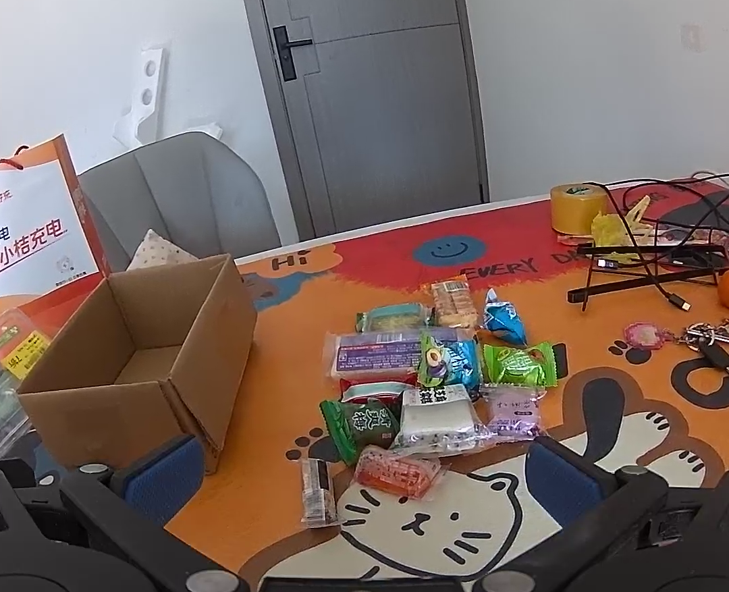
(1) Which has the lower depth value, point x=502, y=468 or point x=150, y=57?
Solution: Point x=502, y=468.
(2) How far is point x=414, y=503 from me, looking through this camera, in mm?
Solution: 313 mm.
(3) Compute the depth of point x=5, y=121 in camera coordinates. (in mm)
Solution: 1712 mm.
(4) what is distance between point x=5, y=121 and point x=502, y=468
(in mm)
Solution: 2357 mm.
